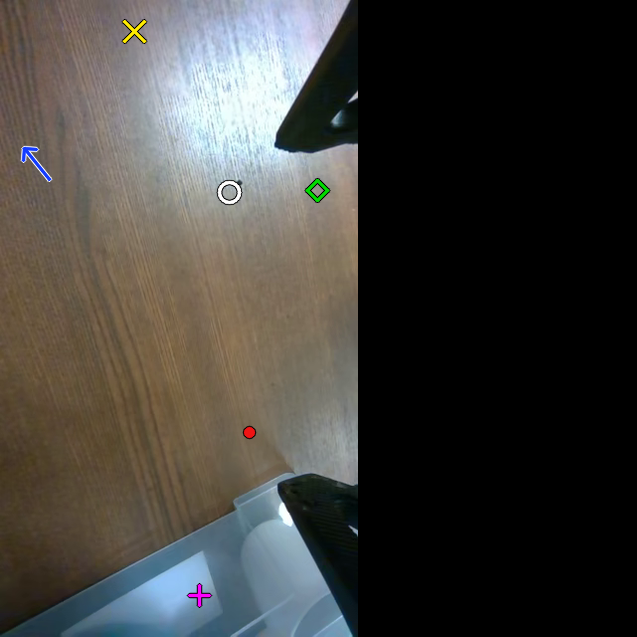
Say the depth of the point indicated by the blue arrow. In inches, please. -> Around 8.6 inches
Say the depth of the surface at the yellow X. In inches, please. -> Around 9.2 inches
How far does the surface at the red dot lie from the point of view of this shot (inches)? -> Around 11.4 inches
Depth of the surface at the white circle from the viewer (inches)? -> Around 10.5 inches
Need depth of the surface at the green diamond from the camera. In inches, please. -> Around 11.5 inches
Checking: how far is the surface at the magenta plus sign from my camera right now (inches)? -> Around 11.2 inches
